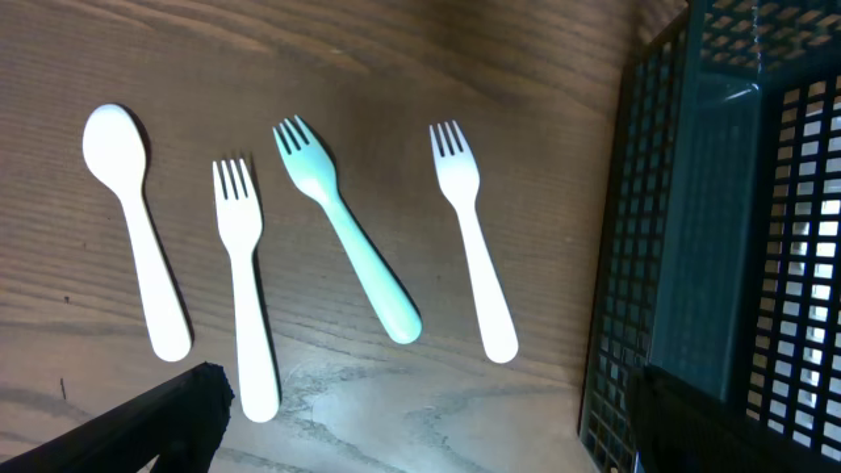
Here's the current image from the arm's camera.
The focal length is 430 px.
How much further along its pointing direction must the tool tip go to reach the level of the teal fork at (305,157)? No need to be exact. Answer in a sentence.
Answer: The forward distance from the fingertips along the gripper's pointing direction to the teal fork at (305,157) is 18 centimetres.
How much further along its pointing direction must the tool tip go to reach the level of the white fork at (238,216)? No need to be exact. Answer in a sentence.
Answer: The forward distance from the fingertips along the gripper's pointing direction to the white fork at (238,216) is 17 centimetres.
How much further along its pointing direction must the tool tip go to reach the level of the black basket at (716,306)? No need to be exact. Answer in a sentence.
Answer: The forward distance from the fingertips along the gripper's pointing direction to the black basket at (716,306) is 17 centimetres.
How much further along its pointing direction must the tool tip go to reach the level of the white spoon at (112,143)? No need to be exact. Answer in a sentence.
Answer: The forward distance from the fingertips along the gripper's pointing direction to the white spoon at (112,143) is 18 centimetres.
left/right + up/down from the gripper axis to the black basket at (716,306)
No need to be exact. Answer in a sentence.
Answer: The gripper should go 20 centimetres to the right and 10 centimetres down.
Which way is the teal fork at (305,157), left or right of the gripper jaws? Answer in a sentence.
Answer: To grasp the teal fork at (305,157), the jaws have to slide left.
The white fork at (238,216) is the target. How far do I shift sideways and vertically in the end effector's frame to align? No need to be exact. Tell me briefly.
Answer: Go 11 centimetres to the left and 3 centimetres down.
